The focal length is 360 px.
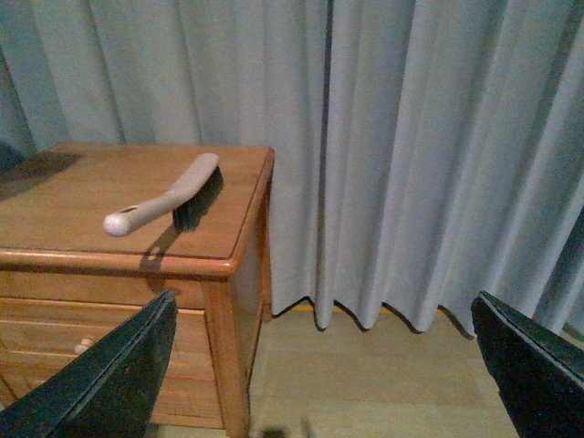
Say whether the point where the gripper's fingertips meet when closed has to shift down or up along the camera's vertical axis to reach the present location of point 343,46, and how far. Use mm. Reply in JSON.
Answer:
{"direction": "up", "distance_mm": 331}

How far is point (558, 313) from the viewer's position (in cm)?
94.3

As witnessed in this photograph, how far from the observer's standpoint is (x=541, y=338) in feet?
0.259

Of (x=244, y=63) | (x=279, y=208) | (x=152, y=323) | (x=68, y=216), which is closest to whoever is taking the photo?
(x=152, y=323)

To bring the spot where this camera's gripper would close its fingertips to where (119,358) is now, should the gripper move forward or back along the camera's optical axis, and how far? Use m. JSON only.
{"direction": "back", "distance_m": 0.027}

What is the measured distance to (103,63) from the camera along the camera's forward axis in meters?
0.707

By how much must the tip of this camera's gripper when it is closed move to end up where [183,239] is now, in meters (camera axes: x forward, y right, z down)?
(0.374, -0.148, -0.002)

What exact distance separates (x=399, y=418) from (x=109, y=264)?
694 millimetres

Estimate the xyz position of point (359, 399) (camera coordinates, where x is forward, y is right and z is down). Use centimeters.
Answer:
(83.9, 15.9, 40.8)

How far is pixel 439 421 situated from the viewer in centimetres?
79.5

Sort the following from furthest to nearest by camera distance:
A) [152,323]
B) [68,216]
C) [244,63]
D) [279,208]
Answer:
[279,208]
[244,63]
[68,216]
[152,323]

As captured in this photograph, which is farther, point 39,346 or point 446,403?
point 446,403

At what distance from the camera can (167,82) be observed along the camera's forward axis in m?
0.720

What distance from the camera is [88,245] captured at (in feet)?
1.506

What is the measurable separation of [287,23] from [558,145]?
22.89 inches

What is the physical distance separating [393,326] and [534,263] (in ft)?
1.282

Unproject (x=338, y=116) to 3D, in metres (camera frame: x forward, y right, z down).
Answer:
(0.688, 0.088, -0.203)

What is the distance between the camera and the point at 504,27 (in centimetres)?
60.5

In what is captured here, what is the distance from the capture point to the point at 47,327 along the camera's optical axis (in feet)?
1.772

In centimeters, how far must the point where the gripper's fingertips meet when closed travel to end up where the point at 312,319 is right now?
98.3

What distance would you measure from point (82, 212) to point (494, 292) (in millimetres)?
927

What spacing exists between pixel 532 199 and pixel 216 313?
2.358 feet

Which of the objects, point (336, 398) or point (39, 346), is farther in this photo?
point (336, 398)

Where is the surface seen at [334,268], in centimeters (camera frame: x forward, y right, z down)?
(87.6, 10.3, 10.9)

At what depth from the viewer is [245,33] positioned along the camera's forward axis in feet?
2.201

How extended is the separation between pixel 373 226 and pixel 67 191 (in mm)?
620

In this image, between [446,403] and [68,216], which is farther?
[446,403]
